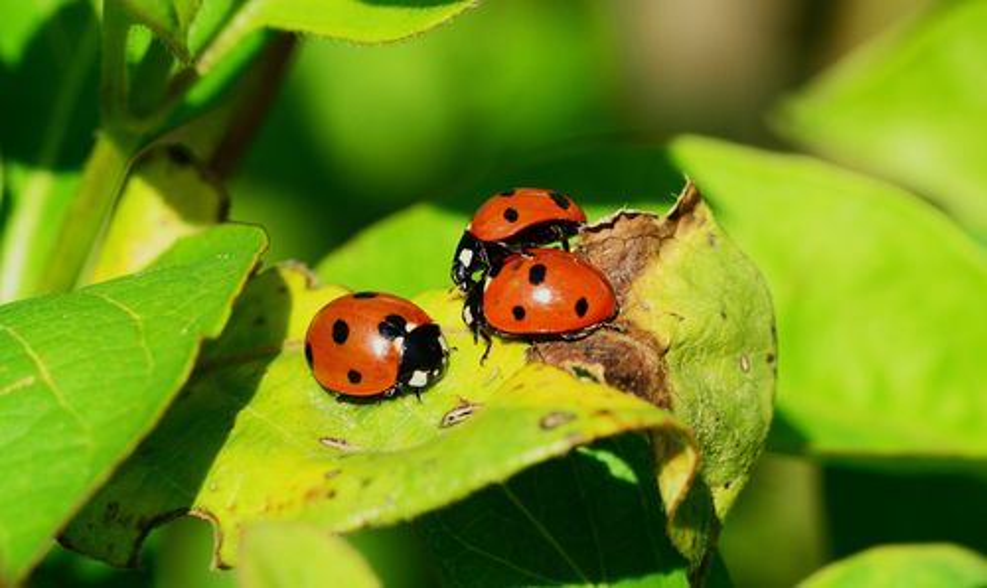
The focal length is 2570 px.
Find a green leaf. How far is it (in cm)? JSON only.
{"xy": [342, 444], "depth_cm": 13.6}
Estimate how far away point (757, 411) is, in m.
0.137
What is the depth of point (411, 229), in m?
0.167
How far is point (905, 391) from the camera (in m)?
0.183
